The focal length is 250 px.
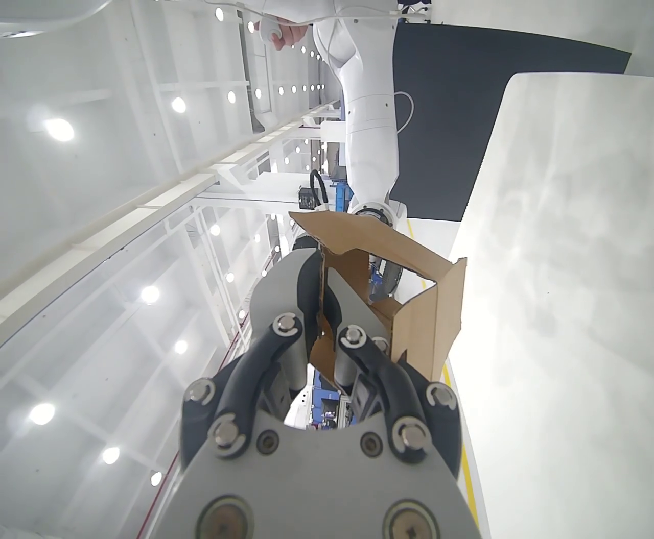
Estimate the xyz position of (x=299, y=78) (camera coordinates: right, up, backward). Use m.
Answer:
(-0.659, 6.434, -7.816)

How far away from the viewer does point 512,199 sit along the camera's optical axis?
1.362 ft

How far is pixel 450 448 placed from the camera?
0.06m

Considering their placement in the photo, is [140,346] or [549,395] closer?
[549,395]

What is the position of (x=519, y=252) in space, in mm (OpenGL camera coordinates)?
(330, 33, -388)

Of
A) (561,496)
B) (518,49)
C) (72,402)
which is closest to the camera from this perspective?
(561,496)

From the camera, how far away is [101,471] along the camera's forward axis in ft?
13.53

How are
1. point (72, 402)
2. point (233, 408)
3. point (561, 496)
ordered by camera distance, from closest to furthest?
point (233, 408) → point (561, 496) → point (72, 402)

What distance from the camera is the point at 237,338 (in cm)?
743.4

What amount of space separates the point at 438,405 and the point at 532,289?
15.83 inches

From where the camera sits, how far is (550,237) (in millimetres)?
324

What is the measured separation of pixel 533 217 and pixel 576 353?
208mm

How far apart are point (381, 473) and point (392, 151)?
1.414 ft

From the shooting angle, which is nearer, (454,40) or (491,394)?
(491,394)

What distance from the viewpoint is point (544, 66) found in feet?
2.44

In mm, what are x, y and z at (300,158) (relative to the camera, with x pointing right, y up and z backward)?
(-572, 3577, -7574)

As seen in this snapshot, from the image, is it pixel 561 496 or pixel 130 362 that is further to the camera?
pixel 130 362

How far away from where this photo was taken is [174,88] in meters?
4.70

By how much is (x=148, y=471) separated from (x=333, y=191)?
809.5cm

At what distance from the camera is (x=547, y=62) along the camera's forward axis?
73.4 centimetres

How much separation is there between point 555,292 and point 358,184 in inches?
12.77

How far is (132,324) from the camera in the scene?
4.55m

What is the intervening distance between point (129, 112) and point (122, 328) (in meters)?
3.95
